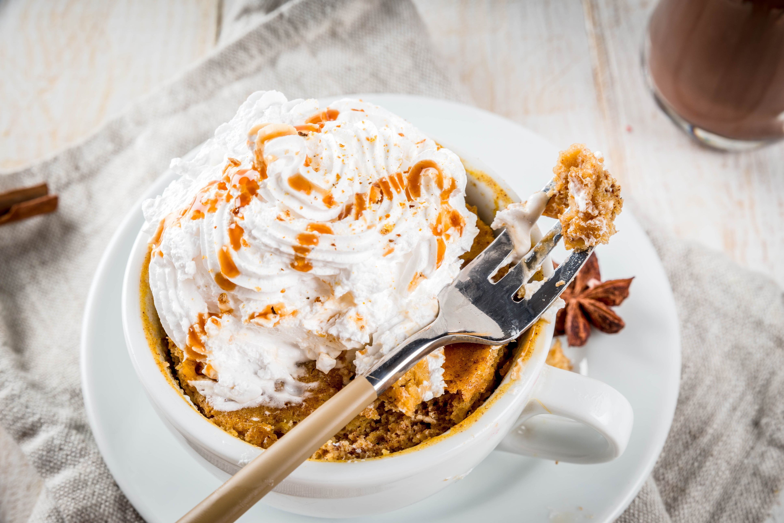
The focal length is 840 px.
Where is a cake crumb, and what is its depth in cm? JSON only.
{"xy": [584, 198], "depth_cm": 19.8}
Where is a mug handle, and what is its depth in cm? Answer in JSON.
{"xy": [571, 419], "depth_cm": 21.7}
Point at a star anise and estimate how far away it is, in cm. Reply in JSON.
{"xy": [590, 304], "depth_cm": 25.0}
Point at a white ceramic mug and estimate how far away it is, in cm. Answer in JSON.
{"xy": [424, 466], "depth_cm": 19.1}
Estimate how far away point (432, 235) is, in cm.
20.3
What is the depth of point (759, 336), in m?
0.281
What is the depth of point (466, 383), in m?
0.202
